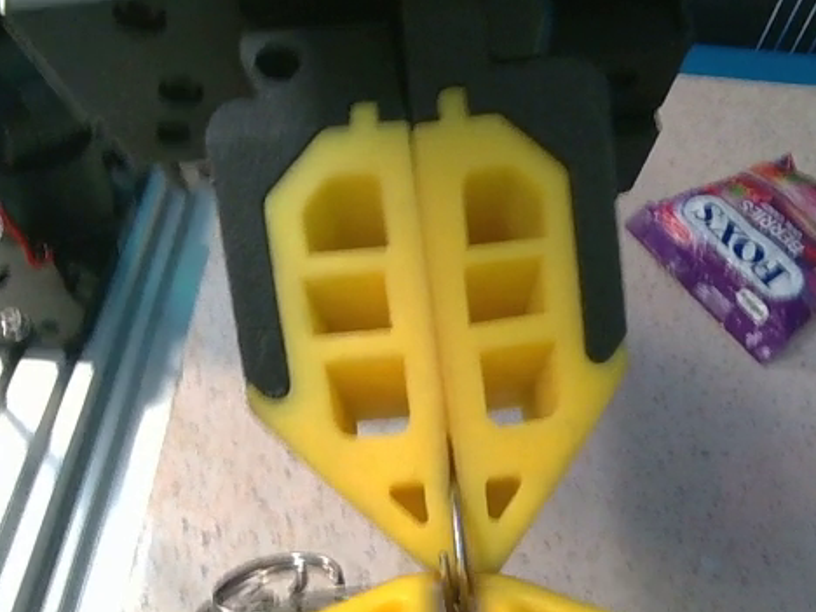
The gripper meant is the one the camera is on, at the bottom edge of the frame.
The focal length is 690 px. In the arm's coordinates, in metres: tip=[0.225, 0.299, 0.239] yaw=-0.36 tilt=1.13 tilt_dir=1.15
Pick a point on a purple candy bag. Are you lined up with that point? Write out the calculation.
Purple candy bag: pixel (769, 260)
Spot straight below the gripper: below the picture
Error right in the picture ≈ 0.232 m
Error up in the picture ≈ 0.294 m
Picture right, in the arm's axes = (cos(yaw), sin(yaw)) = (cos(-0.36), sin(-0.36)) = (0.936, -0.352)
Picture up, in the arm's axes = (-sin(yaw), cos(yaw)) = (0.352, 0.936)
Move = error right · picture right + error up · picture up = 0.232 · (0.936, -0.352) + 0.294 · (0.352, 0.936) = (0.321, 0.194) m
New position = tip + move = (0.225, 0.299) + (0.321, 0.194) = (0.546, 0.493) m
Distance to move = √(0.321² + 0.194²) = 0.375 m
Lined up (within 0.02 m)? 0.375 ≥ 0.02, so no
